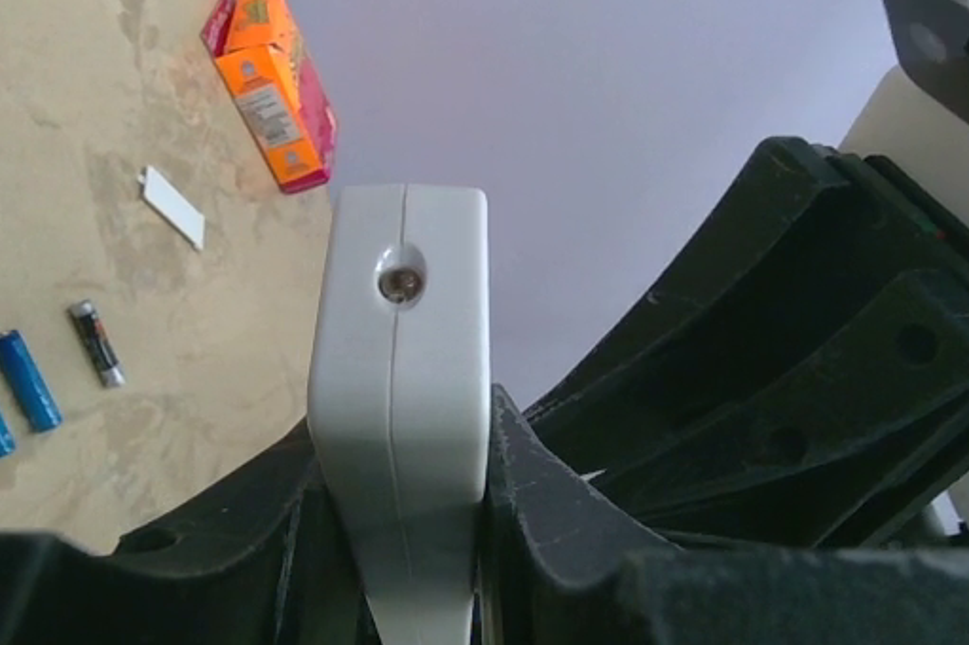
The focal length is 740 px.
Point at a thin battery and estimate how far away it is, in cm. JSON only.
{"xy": [10, 350], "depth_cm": 28.5}
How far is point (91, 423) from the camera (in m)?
0.332
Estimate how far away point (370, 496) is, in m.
0.089
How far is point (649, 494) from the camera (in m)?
0.167
